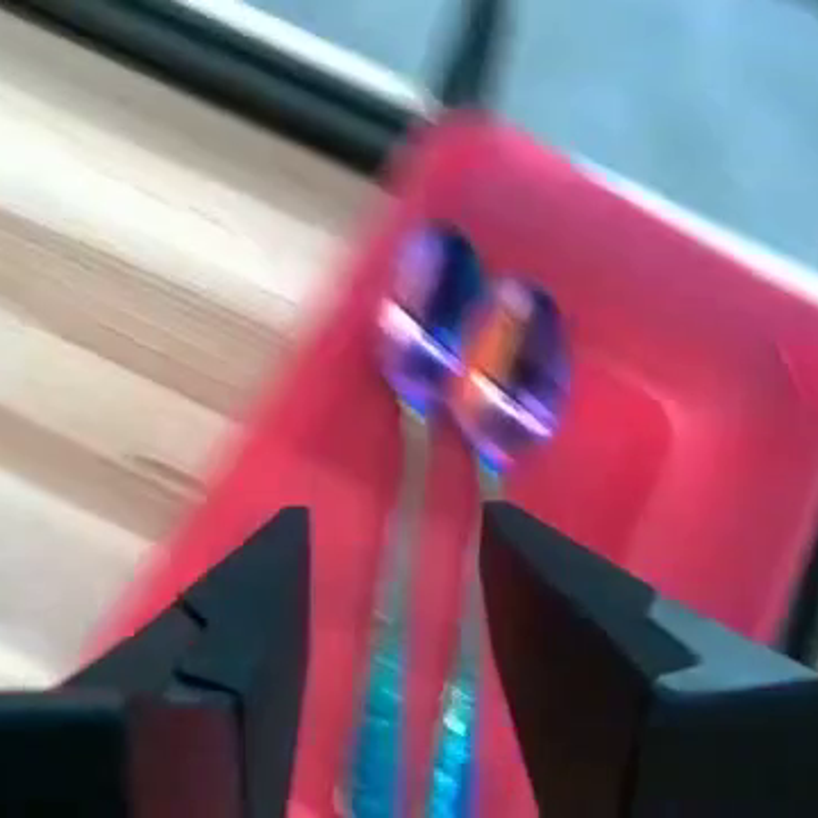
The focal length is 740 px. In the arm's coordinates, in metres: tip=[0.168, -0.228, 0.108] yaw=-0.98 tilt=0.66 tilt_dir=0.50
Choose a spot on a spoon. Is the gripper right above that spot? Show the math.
Spoon: at (505, 398)
Where the gripper would land: (336, 586)
Offset right in the picture ~ 0.048 m
Offset up in the picture ~ 0.054 m
Picture right, in the arm's axes = (cos(yaw), sin(yaw)) = (cos(-0.98), sin(-0.98)) = (0.557, -0.830)
Picture up, in the arm's axes = (-sin(yaw), cos(yaw)) = (0.830, 0.557)
Move = offset right * picture right + offset up * picture up = 0.048 * (0.557, -0.830) + 0.054 * (0.830, 0.557) = (0.072, -0.010) m
New position = tip + move = (0.168, -0.228) + (0.072, -0.010) = (0.240, -0.238) m
Distance to move = sqrt(0.072**2 + (-0.010)**2) = 0.073 m
Lined up (within 0.02 m)? 0.073 >= 0.02, so no
